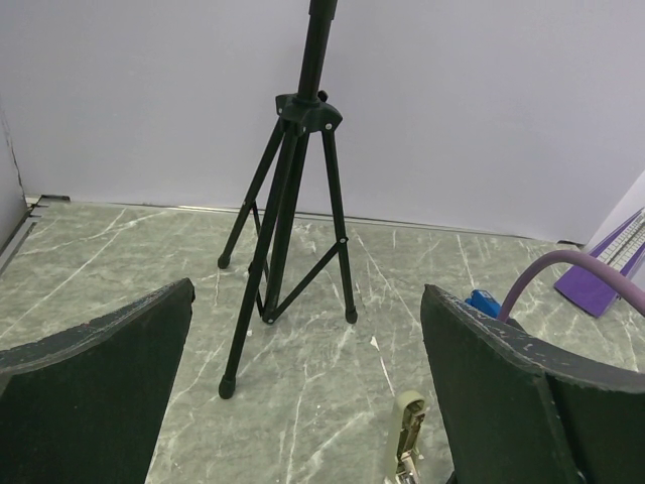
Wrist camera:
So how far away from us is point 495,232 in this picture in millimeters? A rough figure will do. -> approximately 904 millimeters
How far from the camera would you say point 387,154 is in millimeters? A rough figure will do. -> approximately 744 millimeters
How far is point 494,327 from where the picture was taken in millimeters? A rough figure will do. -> approximately 101 millimeters
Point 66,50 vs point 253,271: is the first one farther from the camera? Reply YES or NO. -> YES
